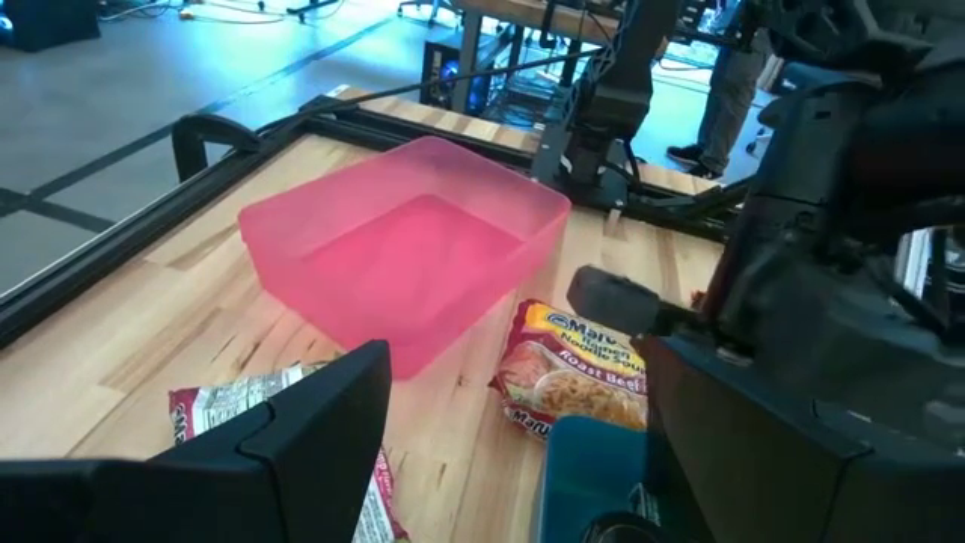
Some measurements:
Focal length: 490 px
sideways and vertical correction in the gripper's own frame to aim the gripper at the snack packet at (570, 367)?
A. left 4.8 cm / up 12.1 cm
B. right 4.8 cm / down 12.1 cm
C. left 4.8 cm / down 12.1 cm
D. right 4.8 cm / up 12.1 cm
B

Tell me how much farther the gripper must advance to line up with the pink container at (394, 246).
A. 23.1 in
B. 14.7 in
B

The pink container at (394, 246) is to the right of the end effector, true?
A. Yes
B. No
B

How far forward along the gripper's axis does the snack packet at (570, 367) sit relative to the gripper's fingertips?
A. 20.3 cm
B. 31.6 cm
A

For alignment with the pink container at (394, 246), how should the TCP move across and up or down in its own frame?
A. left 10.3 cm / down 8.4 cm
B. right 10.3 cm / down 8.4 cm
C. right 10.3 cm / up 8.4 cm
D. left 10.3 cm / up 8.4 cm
A

